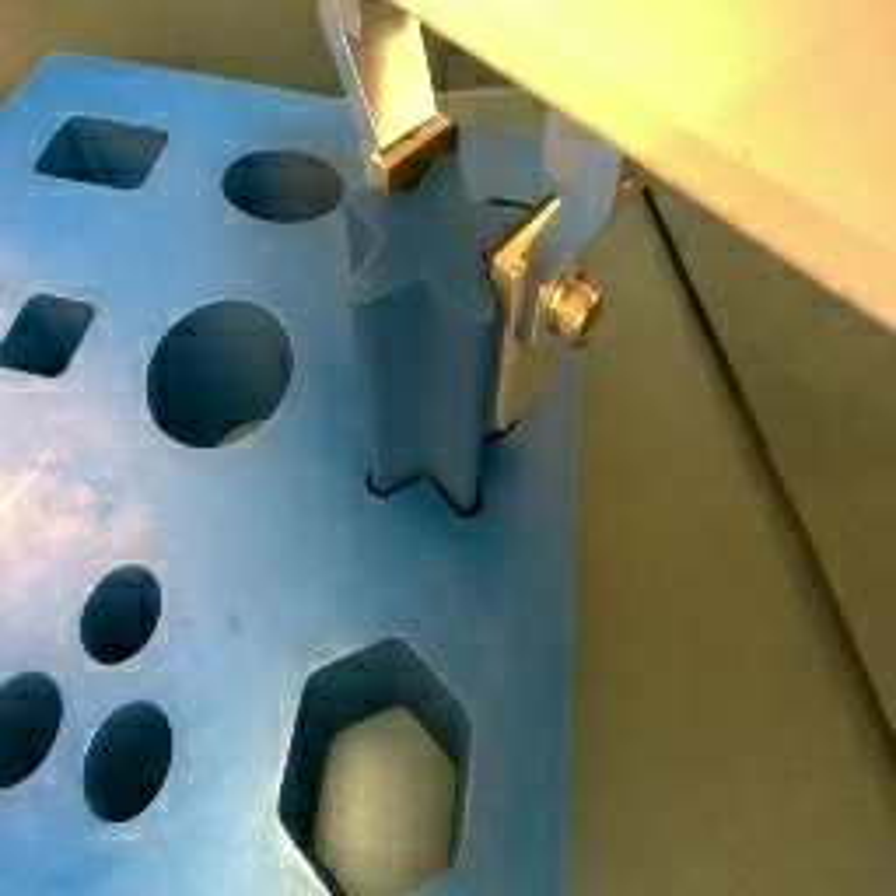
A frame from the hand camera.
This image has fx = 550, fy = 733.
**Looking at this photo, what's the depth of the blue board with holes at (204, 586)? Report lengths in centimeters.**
Looks like 16.5cm.

